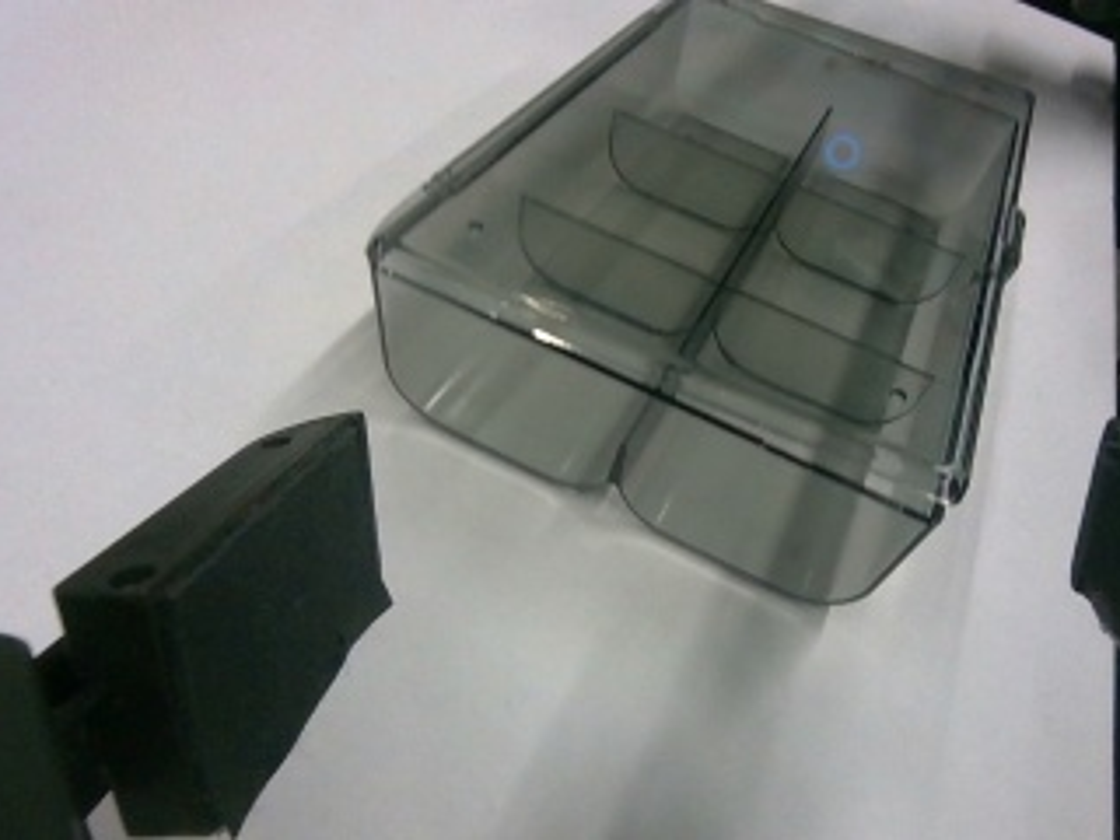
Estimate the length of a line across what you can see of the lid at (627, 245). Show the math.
True size: about 12.8 cm
Edges: (435, 178), (981, 368)
Size in the image = sqrt((981 - 435)^2 + (368 - 178)^2) = 578 px
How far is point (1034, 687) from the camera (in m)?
0.173
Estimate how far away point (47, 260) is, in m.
0.193
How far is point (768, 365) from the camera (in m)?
0.208
